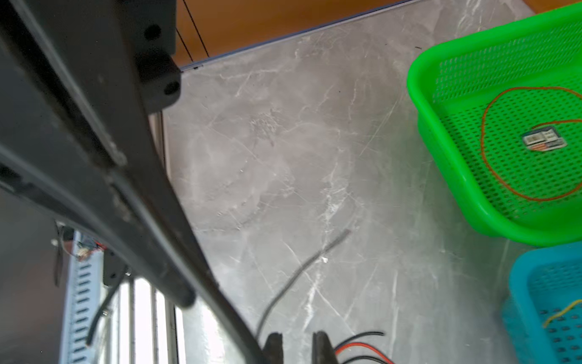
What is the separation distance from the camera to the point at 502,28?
384 mm

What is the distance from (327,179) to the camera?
17.01 inches

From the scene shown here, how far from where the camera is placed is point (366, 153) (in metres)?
0.44

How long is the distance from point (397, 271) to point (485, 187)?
0.17m

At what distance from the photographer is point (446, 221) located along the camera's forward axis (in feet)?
1.24

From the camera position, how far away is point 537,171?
1.276ft

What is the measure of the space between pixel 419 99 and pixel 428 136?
3.07 inches

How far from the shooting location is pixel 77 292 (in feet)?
1.35

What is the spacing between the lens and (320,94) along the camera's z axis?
19.83 inches

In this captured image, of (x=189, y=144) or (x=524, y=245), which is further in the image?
(x=189, y=144)

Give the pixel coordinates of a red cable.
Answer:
(483, 144)

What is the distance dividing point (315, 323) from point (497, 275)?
9.20 inches

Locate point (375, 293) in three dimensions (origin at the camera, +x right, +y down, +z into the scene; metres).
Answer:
(0.107, 0.131, 0.354)

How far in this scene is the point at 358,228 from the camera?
0.39 metres

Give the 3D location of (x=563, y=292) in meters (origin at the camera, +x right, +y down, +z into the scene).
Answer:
(0.319, 0.120, 0.318)

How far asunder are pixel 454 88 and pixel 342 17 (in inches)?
12.41

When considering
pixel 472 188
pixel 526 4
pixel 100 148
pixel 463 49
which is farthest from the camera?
pixel 526 4

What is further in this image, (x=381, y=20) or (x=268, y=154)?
(x=381, y=20)
